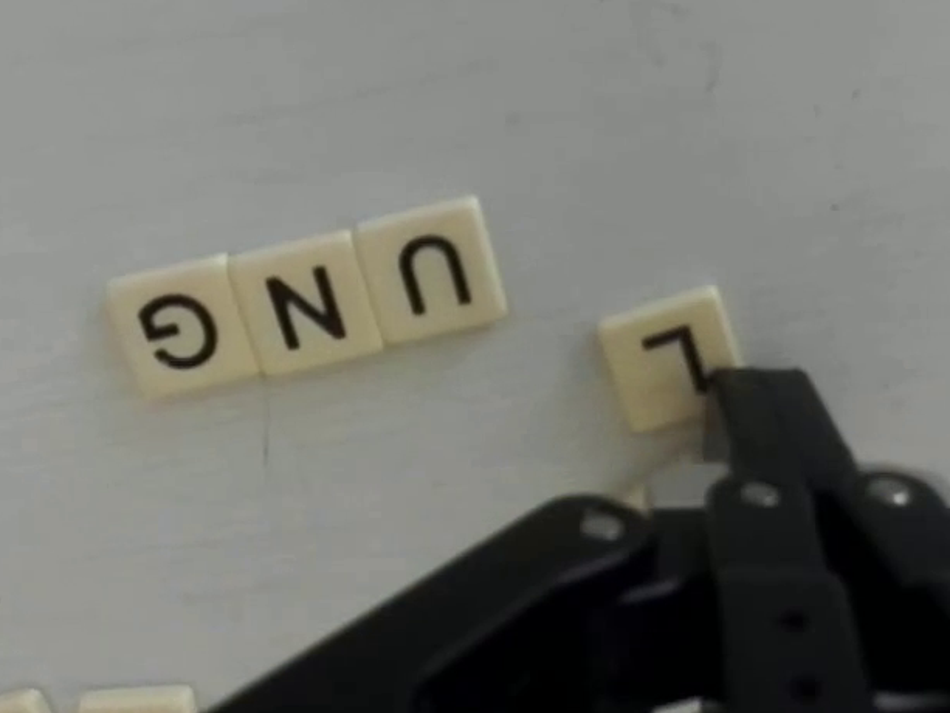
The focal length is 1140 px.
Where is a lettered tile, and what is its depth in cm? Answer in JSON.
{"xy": [668, 341], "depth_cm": 17.1}
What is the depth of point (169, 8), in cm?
15.5
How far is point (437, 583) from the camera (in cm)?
11.1
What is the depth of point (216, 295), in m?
0.17
